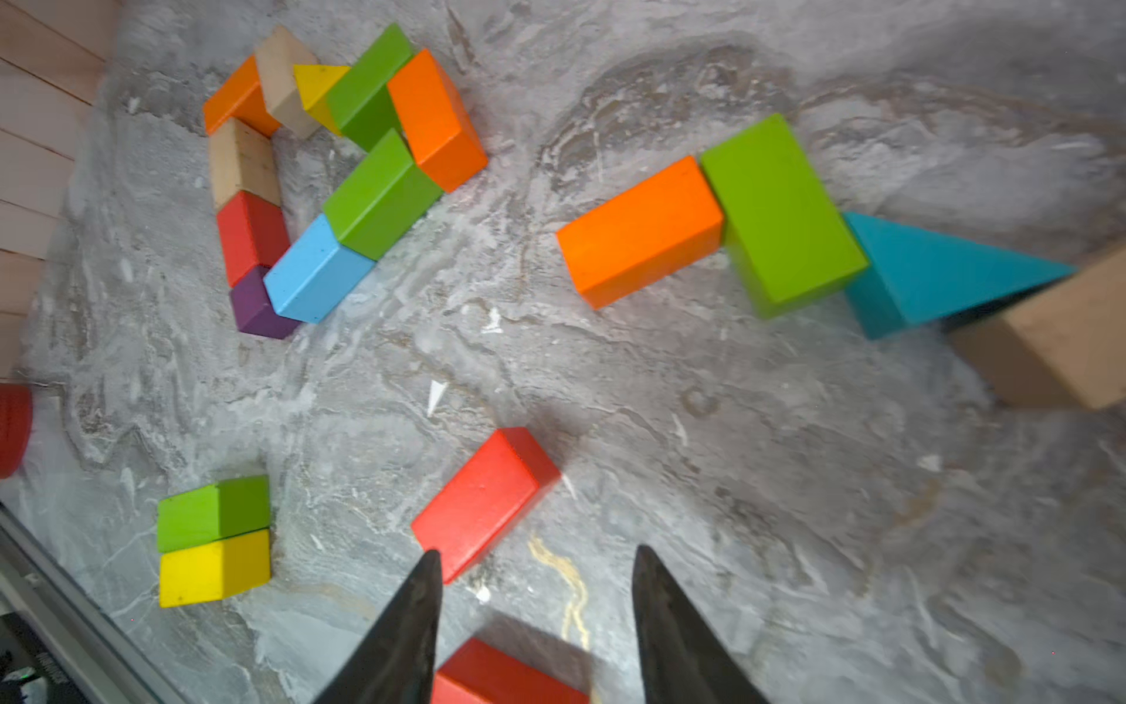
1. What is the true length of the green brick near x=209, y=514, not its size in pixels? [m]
Roughly 0.067 metres.
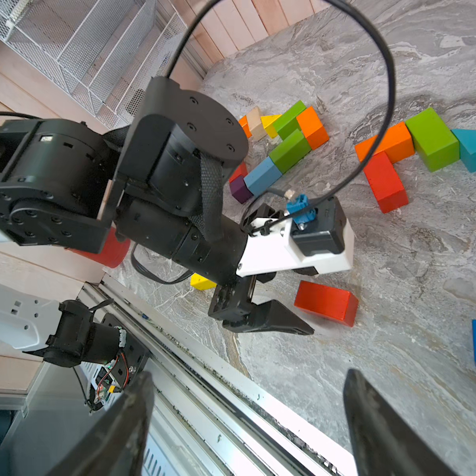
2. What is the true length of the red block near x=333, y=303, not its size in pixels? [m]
Roughly 0.065 metres.
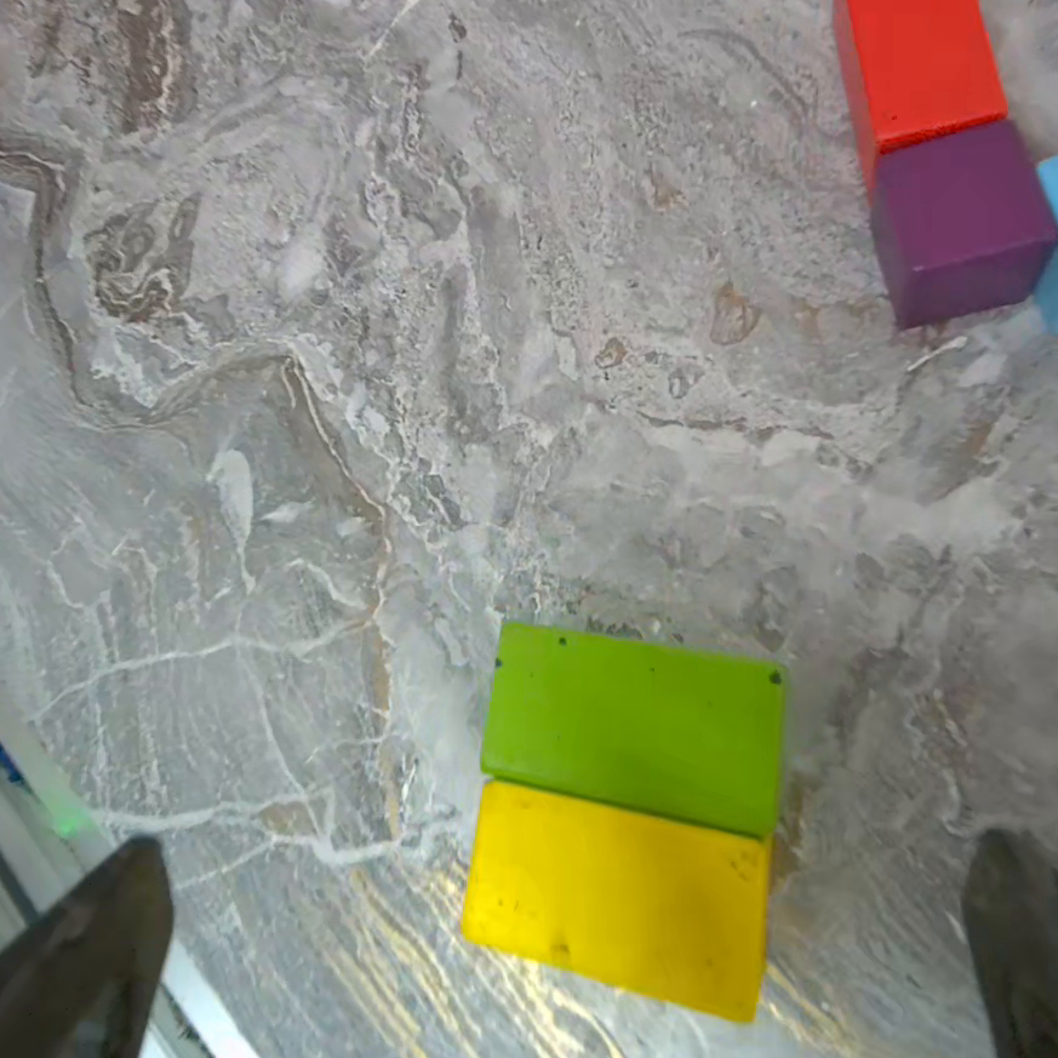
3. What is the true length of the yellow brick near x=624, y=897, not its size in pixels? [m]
Roughly 0.058 metres.
